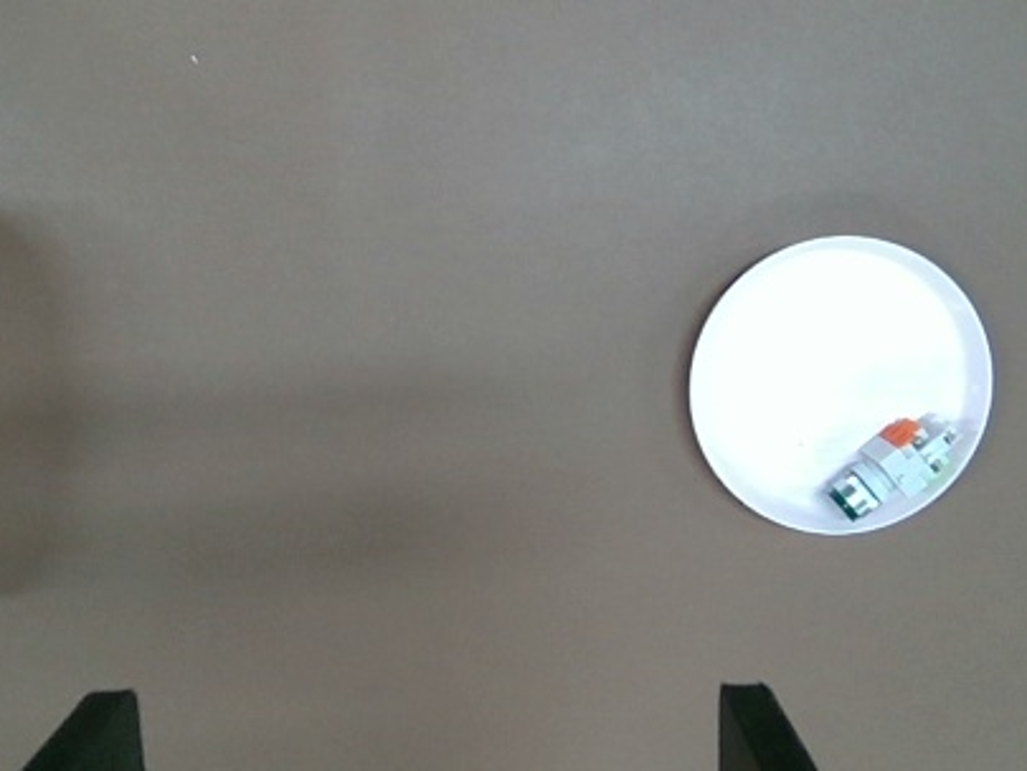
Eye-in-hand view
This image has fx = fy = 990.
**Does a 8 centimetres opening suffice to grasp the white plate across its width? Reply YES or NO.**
NO

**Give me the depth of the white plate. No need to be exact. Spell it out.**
Sixty-one centimetres

